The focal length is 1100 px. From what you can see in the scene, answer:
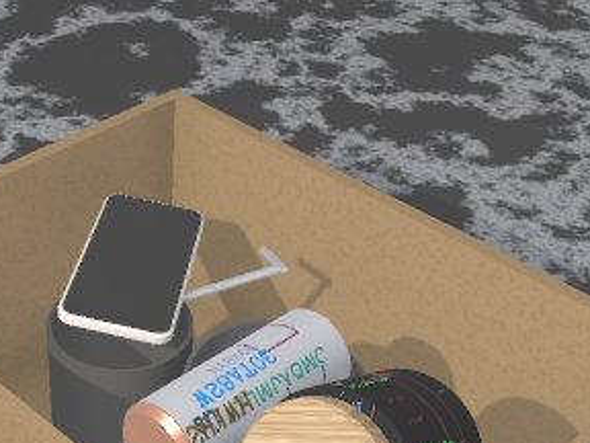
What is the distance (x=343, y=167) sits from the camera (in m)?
1.07

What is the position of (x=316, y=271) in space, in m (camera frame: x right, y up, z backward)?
(0.015, -0.035, -0.778)

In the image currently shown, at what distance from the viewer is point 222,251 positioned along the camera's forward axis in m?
0.84

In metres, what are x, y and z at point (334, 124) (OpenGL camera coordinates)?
(0.040, 0.099, -1.144)

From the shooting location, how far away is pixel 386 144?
111.7 cm

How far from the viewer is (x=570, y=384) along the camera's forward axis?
0.67 metres

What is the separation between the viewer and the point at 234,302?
33.59 inches

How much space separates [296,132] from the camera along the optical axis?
3.686 feet

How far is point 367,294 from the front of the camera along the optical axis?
753 mm

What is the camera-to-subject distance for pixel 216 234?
83.6 cm
